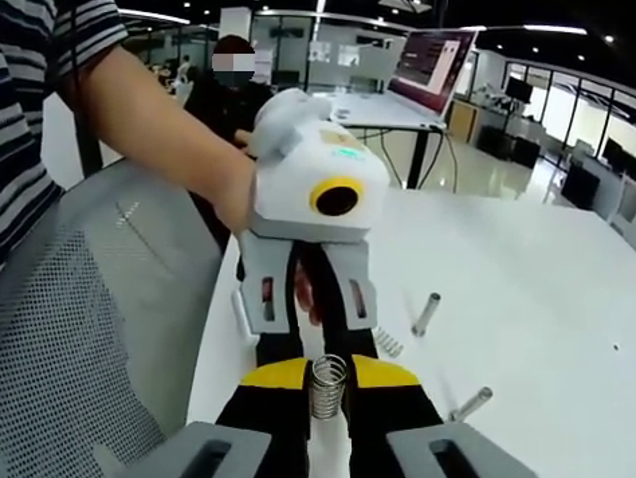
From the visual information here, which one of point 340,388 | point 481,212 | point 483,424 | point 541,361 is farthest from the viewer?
point 481,212

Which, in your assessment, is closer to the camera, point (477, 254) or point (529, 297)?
point (529, 297)

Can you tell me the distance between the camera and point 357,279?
0.179 meters

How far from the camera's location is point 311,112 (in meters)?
0.153

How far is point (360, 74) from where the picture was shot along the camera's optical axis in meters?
4.774

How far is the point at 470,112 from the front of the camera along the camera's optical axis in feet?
13.577

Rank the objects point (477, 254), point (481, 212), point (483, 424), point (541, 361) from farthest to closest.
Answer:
point (481, 212) → point (477, 254) → point (541, 361) → point (483, 424)

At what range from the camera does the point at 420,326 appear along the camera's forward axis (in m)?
0.280

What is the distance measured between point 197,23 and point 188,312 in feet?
20.261

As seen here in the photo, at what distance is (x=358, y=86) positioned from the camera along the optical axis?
4.897 metres

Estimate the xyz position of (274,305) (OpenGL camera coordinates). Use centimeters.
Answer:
(-2.4, -3.7, -15.4)

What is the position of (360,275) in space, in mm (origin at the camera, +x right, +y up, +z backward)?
(27, -24, -181)

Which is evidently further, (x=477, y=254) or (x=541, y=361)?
(x=477, y=254)

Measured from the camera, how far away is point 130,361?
196 millimetres

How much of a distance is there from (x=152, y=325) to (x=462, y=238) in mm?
484

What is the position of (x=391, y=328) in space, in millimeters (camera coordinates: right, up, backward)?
(80, -98, -295)

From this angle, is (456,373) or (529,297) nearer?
(456,373)

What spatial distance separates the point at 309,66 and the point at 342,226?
573.8 centimetres

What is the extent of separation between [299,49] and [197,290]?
226.48 inches

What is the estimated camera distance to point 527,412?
19.2 cm

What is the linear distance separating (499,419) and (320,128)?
0.300 metres

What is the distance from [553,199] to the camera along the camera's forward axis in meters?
3.076

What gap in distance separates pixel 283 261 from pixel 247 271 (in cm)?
2.3
